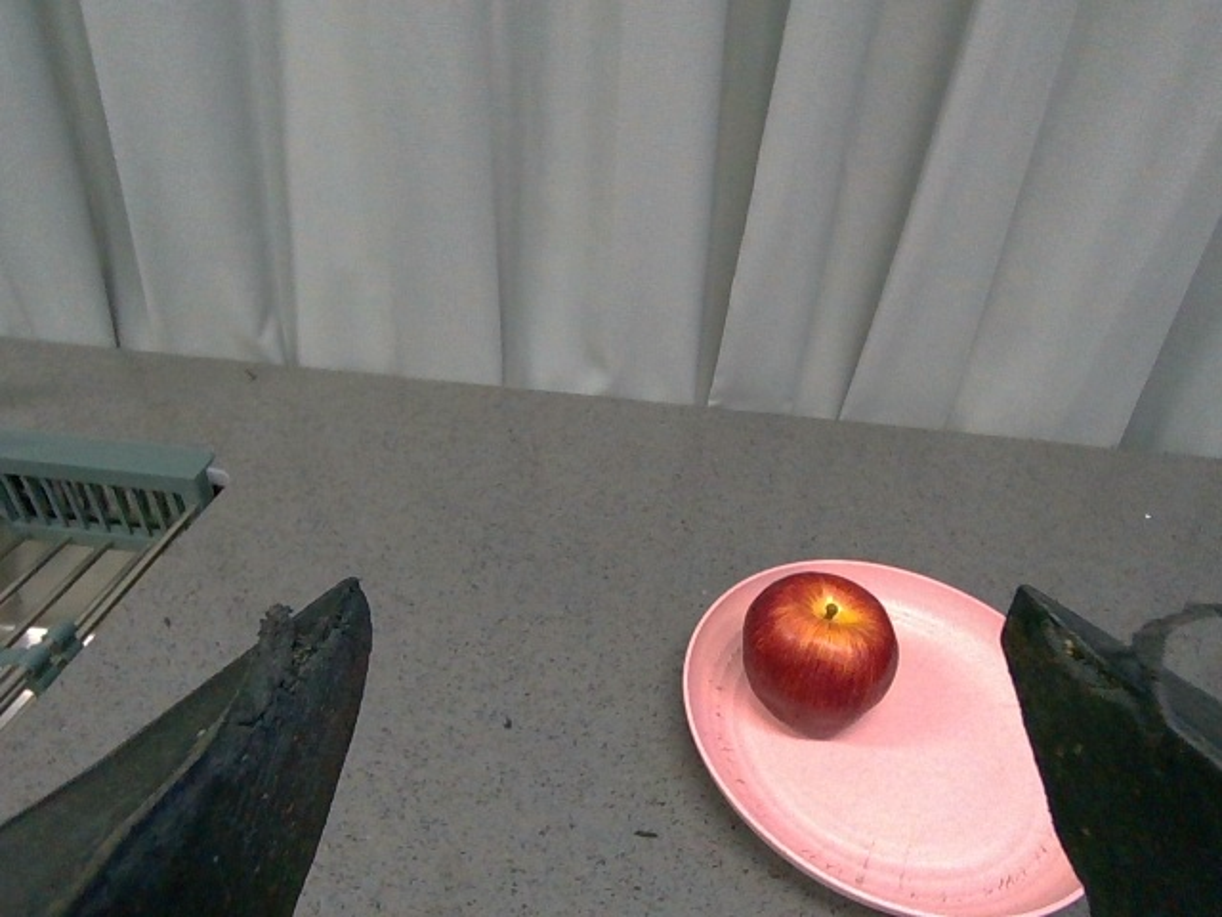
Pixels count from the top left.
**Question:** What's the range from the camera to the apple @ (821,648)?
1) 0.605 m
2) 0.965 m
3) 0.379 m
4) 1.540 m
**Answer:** 3

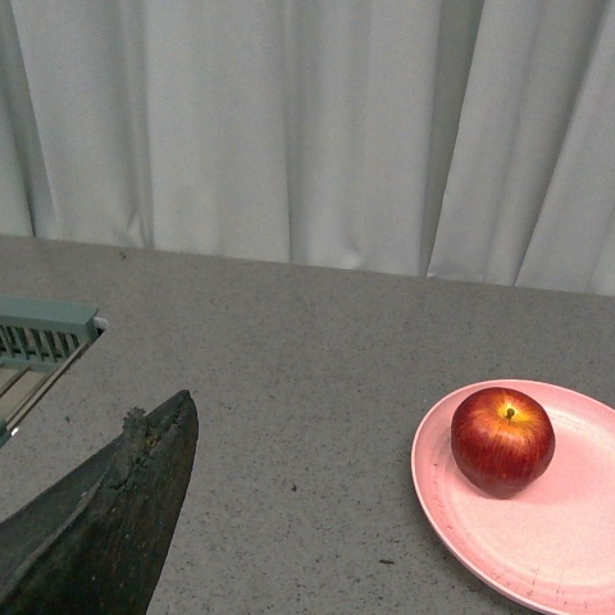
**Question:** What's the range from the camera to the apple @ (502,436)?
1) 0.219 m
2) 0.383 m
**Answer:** 2

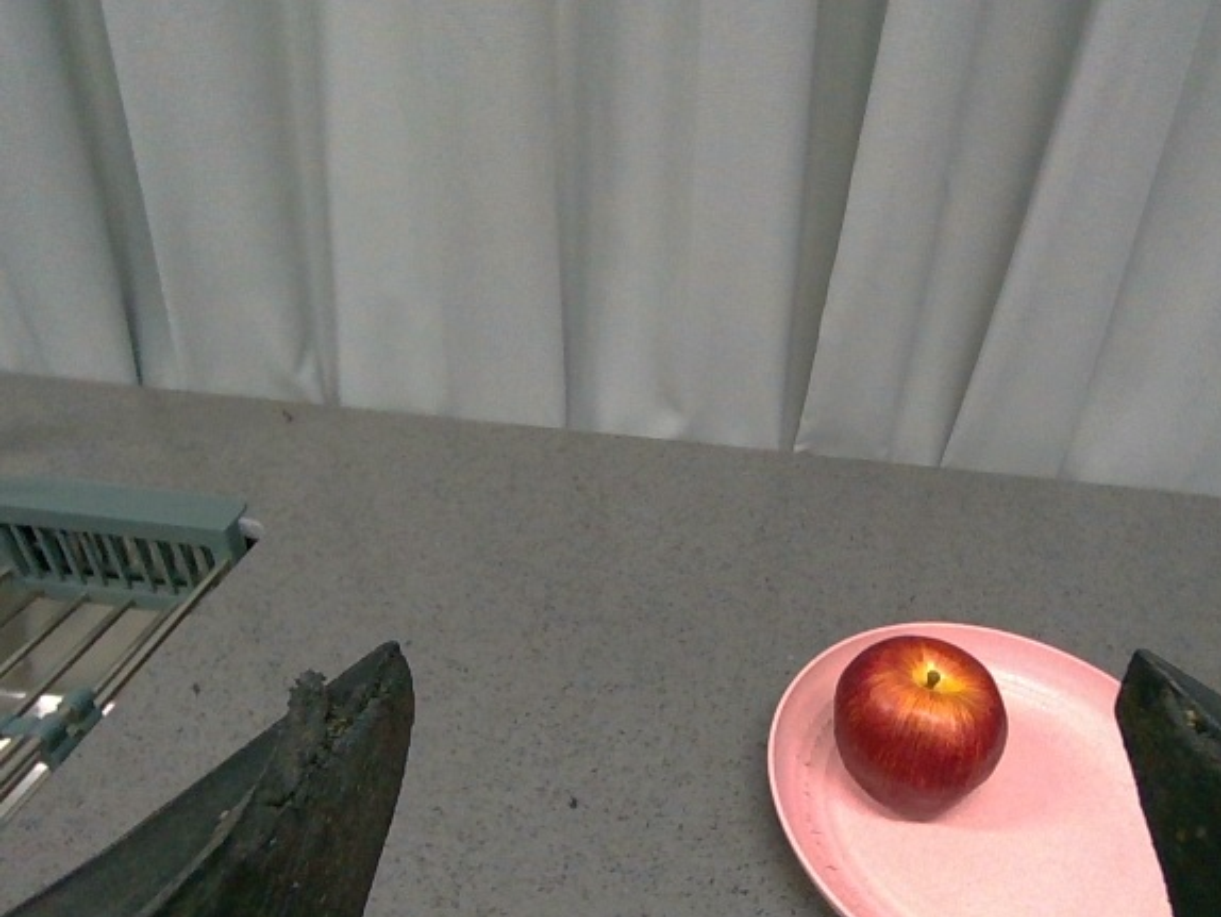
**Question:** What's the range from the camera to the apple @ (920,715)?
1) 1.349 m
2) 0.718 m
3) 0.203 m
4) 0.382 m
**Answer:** 4

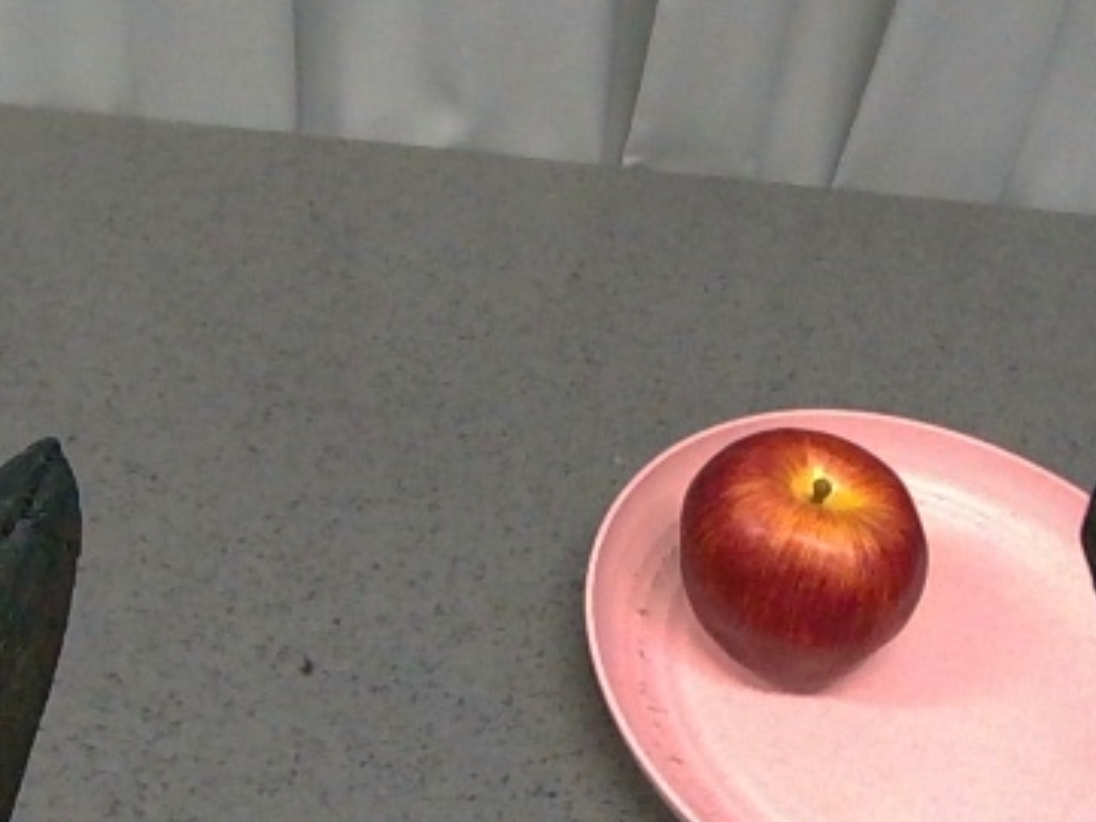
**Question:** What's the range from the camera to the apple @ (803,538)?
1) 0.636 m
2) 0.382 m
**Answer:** 2

